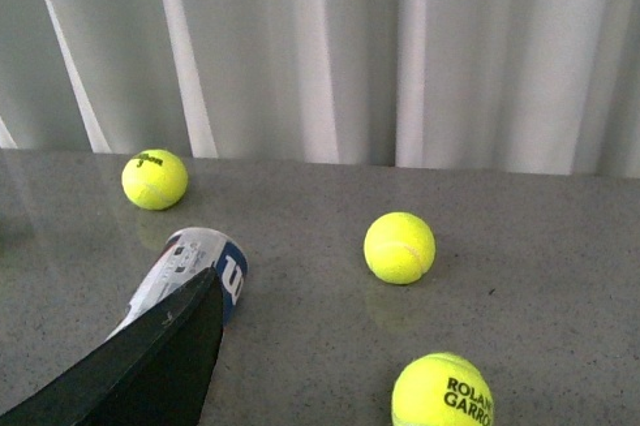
> Still short of the can after the jaws advance 50 centimetres straight ahead? Answer yes or no.
No.
